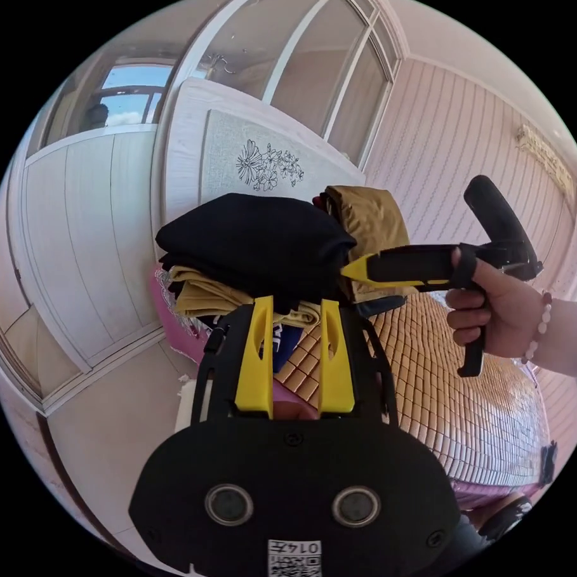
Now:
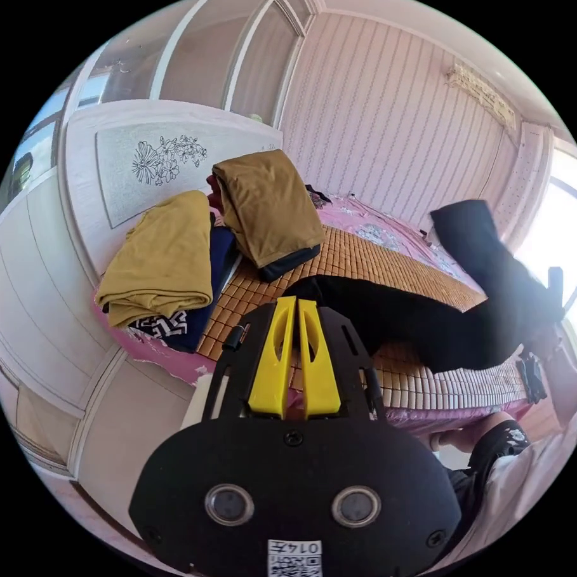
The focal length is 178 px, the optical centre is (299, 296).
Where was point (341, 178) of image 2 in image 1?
[414, 233]
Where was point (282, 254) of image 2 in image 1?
[378, 296]
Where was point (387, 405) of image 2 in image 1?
[446, 472]
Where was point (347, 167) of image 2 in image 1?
[421, 223]
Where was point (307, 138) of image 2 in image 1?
[388, 187]
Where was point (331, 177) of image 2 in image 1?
hidden
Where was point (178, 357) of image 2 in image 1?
hidden
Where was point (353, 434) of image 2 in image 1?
on the gripper
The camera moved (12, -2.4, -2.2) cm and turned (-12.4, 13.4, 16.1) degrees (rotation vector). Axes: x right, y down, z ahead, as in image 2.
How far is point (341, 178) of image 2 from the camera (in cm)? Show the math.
Match in image 1: (414, 233)
Lens distortion: too large to triangulate
Estimated depth ≈ 169.7 cm
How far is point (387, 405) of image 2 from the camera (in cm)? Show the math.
Match in image 1: (446, 472)
Lens distortion: too large to triangulate
Estimated depth ≈ 30.6 cm
